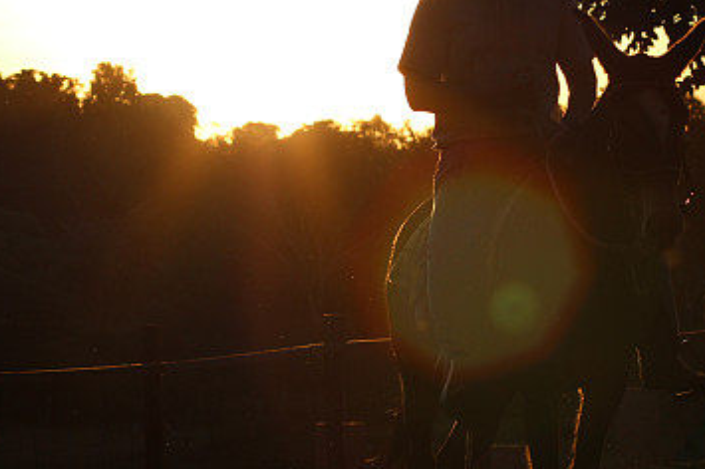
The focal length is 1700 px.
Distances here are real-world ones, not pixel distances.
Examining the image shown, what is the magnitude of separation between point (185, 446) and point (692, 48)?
32.1 metres

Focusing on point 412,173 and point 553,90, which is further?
point 412,173

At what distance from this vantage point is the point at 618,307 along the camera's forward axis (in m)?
6.95

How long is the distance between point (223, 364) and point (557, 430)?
22.8 ft

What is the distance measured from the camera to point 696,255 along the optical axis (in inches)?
2001

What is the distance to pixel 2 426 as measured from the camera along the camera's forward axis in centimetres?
4130

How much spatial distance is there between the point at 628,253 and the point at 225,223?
6013 cm

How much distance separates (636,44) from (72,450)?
1988 cm

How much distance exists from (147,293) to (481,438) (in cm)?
5557

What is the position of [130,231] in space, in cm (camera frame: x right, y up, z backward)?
(-889, 13, -6853)

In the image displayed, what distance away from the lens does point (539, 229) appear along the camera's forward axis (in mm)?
6857

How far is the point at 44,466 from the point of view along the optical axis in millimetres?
33633

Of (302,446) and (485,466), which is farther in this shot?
(302,446)

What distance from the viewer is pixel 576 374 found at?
708cm

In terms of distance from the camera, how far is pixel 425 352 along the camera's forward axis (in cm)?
778

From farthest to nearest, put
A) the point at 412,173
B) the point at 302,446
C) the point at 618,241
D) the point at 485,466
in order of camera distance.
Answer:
the point at 412,173
the point at 302,446
the point at 485,466
the point at 618,241

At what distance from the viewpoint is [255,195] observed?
225ft

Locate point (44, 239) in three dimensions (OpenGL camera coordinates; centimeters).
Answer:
(-1277, -20, -7125)

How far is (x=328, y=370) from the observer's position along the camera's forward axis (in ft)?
50.6

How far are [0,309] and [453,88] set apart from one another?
56.4 m

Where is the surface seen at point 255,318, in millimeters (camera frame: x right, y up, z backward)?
(-3352, -2911, -59048)

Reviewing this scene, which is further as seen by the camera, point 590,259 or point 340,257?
point 340,257

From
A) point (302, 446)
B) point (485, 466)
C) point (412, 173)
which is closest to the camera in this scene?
point (485, 466)
